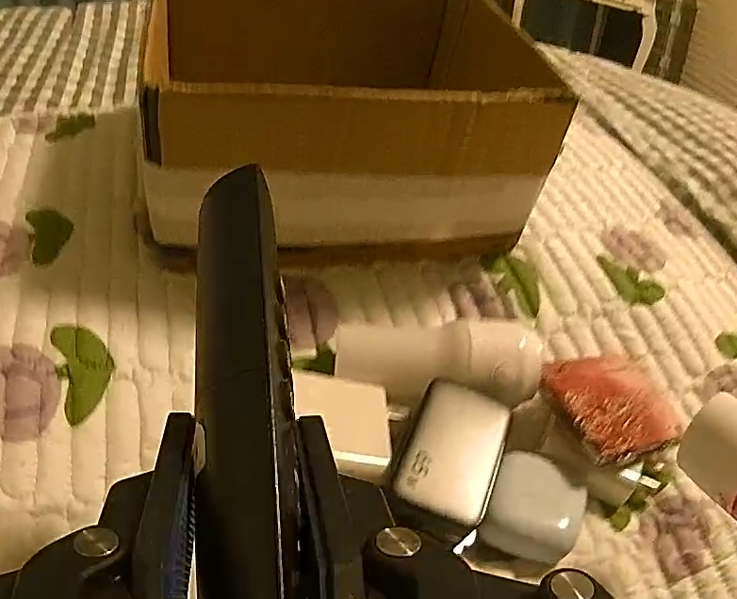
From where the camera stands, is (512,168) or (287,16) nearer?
(512,168)

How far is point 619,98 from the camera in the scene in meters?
0.559

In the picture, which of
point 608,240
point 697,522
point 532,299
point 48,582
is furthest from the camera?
point 608,240

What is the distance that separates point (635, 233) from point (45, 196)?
0.387m

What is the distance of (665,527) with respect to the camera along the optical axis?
0.794ft

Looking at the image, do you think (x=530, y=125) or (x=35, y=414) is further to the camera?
(x=530, y=125)

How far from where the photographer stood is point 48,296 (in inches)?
9.91

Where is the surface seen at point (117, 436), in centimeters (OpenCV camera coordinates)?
(-10.2, 5.8, 21.9)

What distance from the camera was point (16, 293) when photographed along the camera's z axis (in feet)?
0.807

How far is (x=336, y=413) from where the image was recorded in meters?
0.240

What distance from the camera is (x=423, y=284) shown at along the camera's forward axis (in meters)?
0.333

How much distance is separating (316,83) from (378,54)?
54 millimetres

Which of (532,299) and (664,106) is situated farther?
(664,106)

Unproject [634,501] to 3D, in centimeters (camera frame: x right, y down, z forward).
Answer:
(13.6, 9.7, 25.4)

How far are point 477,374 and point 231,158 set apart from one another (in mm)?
146

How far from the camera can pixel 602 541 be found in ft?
0.777

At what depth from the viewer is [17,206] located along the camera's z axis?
29.0cm

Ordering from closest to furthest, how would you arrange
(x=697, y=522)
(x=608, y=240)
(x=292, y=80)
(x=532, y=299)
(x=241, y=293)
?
(x=241, y=293), (x=697, y=522), (x=532, y=299), (x=608, y=240), (x=292, y=80)

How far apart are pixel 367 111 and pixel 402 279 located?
0.114 metres

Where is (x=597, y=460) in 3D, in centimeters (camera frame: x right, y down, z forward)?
(10.4, 6.9, 23.6)

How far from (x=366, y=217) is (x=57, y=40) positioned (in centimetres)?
38.4

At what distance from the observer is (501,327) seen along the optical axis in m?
0.271

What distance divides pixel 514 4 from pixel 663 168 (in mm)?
1773
